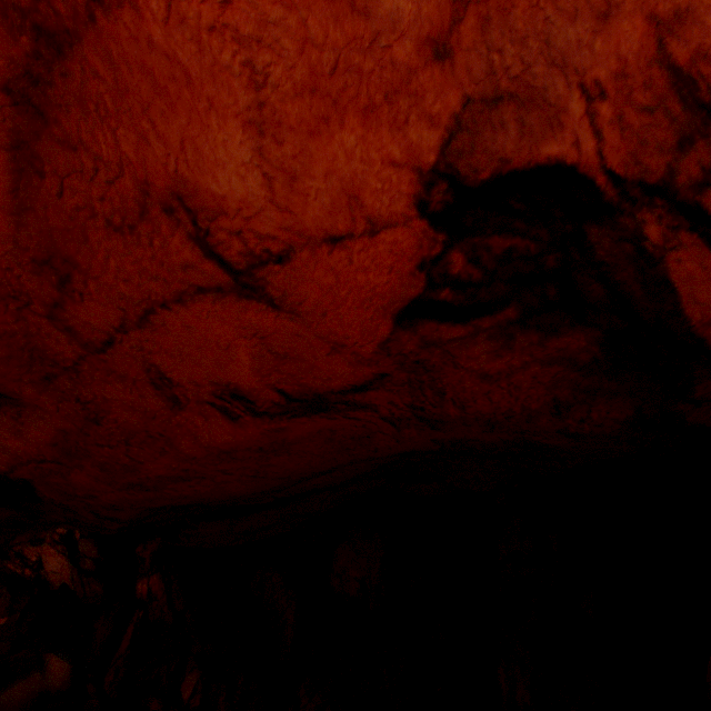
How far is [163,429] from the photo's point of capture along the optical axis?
376 cm

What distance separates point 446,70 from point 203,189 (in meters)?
1.78

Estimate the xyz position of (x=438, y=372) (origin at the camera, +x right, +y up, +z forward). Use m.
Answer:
(0.85, -0.18, 3.67)

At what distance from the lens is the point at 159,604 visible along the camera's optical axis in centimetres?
1415

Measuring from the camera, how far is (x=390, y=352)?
339 centimetres

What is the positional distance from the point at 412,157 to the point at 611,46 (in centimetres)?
152

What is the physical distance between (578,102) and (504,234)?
3.22 ft

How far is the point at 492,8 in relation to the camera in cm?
221

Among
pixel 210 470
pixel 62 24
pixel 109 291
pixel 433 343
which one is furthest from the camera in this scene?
pixel 210 470

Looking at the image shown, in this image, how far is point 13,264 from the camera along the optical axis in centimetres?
262

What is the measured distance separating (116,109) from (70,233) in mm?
937

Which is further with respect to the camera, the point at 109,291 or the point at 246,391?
the point at 246,391

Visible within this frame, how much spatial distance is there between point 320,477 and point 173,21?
5.39m

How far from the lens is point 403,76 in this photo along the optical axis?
2.27 metres

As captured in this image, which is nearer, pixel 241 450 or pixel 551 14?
pixel 551 14

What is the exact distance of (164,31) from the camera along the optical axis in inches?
78.2

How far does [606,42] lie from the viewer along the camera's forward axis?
2.42 meters

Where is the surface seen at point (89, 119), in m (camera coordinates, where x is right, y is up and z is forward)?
(-1.68, 1.49, 2.24)

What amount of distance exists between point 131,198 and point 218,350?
131 cm

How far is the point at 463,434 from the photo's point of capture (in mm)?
4652

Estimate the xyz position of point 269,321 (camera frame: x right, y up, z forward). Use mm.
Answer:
(-731, 288, 3018)

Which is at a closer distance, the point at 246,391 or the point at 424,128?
the point at 424,128

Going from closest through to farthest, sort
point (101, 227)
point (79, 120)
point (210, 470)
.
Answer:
point (79, 120) < point (101, 227) < point (210, 470)
